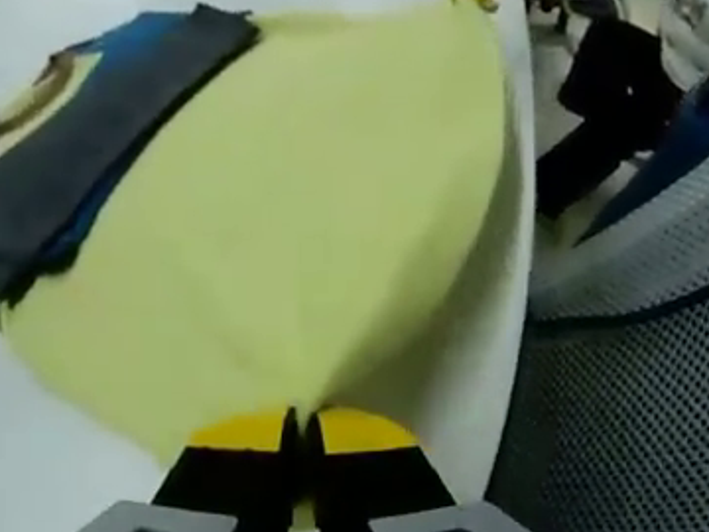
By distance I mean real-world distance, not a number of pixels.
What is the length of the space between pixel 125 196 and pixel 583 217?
1.33 m

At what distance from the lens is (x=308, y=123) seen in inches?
9.89

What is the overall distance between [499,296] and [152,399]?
17.4cm

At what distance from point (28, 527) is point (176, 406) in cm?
10.8

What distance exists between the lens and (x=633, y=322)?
147 mm

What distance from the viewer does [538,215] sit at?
1209 mm

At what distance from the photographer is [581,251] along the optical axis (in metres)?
0.20

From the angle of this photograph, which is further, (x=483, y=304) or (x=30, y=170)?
(x=30, y=170)

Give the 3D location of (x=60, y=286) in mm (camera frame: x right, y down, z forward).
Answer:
(-160, 15, 189)

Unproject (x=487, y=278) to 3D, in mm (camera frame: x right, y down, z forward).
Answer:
(70, 7, 211)

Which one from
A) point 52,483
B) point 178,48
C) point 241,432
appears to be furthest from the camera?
point 178,48

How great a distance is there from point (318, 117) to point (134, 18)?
0.29 metres

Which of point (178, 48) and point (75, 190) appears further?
point (178, 48)

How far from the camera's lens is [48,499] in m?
0.14

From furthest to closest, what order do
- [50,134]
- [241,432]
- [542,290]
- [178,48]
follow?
1. [178,48]
2. [50,134]
3. [542,290]
4. [241,432]

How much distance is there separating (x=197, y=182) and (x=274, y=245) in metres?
0.07

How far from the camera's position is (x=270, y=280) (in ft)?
0.62

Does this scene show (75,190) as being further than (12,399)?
Yes

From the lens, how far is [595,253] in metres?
0.19

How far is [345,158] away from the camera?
0.761ft

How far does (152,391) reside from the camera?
6.56 inches

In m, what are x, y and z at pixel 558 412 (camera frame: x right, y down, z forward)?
(0.094, 0.067, 0.166)

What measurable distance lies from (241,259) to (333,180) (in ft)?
0.22
